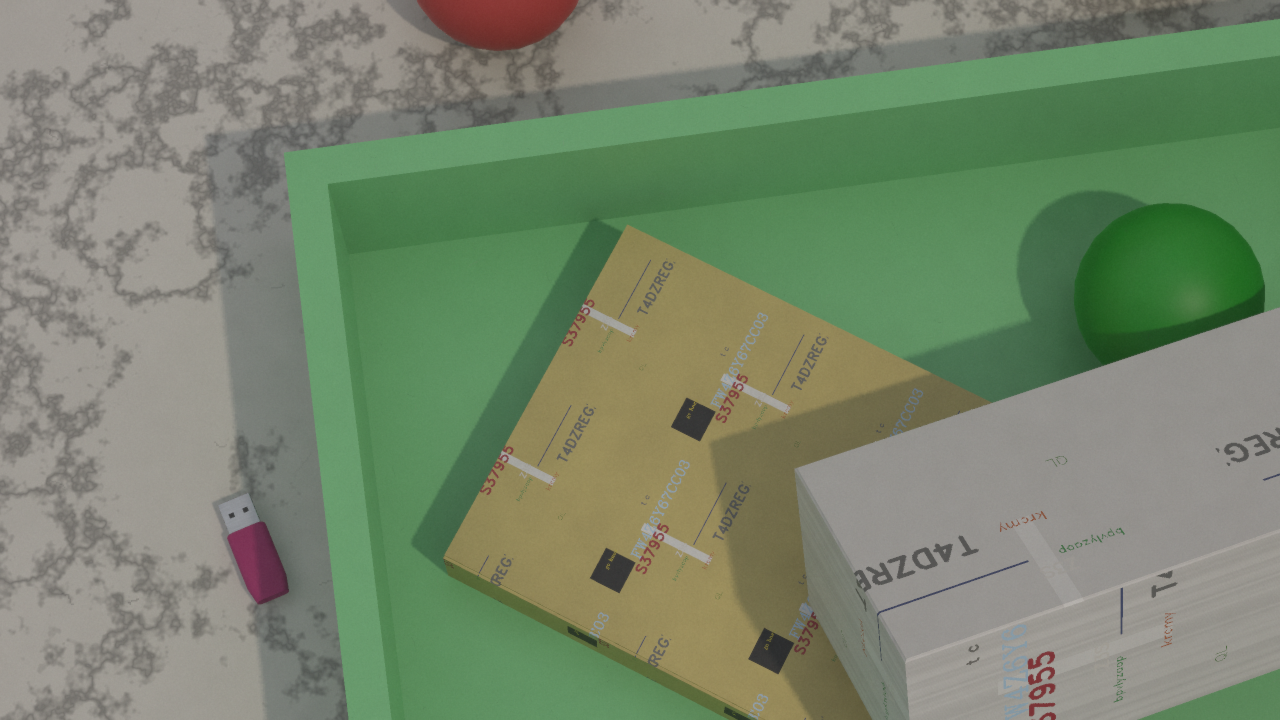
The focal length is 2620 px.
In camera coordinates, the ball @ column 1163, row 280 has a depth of 90 cm.
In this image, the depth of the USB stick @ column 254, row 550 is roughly 93 cm.
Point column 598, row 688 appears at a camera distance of 92 cm.
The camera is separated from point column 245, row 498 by 94 cm.
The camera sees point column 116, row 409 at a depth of 95 cm.
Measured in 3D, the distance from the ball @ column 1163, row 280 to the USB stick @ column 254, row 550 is 33 cm.
